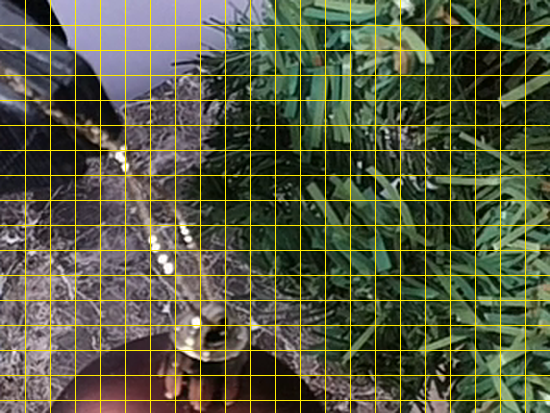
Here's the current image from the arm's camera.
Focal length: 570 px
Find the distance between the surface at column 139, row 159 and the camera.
Approximately 55.6 centimetres.
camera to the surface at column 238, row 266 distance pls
Around 42.8 centimetres.
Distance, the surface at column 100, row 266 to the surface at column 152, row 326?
Somewhere around 8.8 centimetres.
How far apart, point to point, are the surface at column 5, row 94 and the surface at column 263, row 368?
Just about 5.1 centimetres.
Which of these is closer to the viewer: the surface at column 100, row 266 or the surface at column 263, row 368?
Looks like the surface at column 263, row 368.
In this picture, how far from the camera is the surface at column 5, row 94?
The camera is 6.4 centimetres from the surface at column 5, row 94.
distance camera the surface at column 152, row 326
The surface at column 152, row 326 sits about 40.5 centimetres away.
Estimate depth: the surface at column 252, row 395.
7.4 centimetres or so.
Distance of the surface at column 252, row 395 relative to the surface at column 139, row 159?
Looks like 50.5 centimetres.
